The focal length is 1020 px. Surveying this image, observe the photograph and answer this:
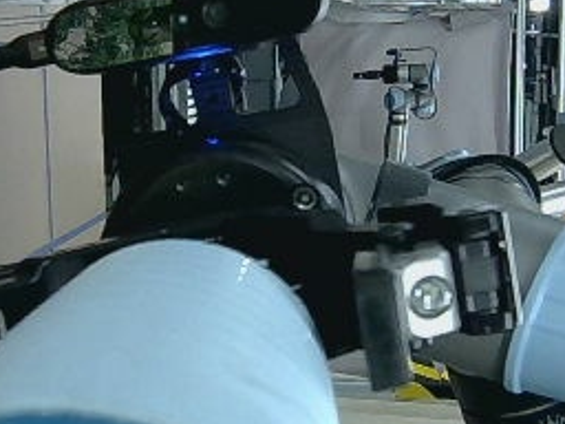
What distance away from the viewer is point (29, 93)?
1.154 m

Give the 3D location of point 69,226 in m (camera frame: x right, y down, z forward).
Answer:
(-0.270, 0.018, 1.294)

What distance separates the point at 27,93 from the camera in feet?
3.761

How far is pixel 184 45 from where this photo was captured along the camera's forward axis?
0.295m

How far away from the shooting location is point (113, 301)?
0.158 meters

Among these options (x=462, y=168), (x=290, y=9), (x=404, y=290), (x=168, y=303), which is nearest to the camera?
(x=168, y=303)

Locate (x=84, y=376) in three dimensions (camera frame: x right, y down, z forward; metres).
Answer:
(-0.025, 0.020, 0.128)

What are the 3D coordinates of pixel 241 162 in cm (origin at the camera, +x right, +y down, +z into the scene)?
(-1.1, -1.3, 27.3)

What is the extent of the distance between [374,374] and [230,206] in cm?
9.2

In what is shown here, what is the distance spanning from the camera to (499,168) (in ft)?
1.562

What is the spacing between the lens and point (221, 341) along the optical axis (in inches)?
5.80

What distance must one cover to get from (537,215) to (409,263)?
22.7cm

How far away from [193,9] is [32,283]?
10.2 cm

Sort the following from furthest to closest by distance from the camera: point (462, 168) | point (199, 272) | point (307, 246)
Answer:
point (462, 168) > point (307, 246) > point (199, 272)

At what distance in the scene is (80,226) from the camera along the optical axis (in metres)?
1.334

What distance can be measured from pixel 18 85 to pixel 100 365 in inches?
40.64

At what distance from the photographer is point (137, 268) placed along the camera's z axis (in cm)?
17.9

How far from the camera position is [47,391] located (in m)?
0.124

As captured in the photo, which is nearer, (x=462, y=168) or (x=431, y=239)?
(x=431, y=239)

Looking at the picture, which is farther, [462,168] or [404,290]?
[462,168]

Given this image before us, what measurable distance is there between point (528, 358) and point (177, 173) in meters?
0.201

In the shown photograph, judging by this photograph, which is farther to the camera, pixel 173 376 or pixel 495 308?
pixel 495 308
